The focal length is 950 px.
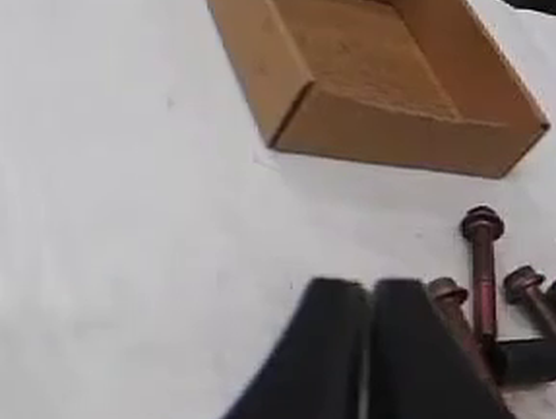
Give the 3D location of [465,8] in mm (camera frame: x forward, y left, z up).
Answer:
(530, -107, 114)

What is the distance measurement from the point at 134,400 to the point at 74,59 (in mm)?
161

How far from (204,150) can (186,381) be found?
0.114 m

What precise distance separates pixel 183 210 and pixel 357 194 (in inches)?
3.65

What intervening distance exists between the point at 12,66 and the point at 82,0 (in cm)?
6.6

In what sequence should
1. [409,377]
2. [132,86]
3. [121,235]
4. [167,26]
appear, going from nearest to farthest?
1. [409,377]
2. [121,235]
3. [132,86]
4. [167,26]

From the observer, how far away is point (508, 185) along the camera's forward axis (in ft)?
1.626

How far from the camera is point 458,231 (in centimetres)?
44.4

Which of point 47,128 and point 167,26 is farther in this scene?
point 167,26

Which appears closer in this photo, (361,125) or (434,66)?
(361,125)

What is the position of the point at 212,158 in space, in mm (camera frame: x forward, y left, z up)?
(398, 27, 21)

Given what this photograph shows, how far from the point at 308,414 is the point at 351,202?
0.336m

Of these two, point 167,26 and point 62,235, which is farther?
point 167,26

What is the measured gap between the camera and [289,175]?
41.4 cm

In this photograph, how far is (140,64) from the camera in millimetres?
419

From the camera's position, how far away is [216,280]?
0.350 m

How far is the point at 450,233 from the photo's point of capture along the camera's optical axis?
1.444 ft

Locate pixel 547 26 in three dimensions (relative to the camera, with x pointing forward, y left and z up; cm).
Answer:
(69.0, -20.0, 13.5)

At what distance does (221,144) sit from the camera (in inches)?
16.00

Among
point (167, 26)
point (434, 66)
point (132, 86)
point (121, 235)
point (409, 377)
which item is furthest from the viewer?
point (434, 66)

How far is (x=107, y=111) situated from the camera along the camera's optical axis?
1.269 ft

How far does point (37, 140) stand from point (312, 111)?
11.4 cm

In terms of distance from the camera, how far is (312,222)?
1.307 ft
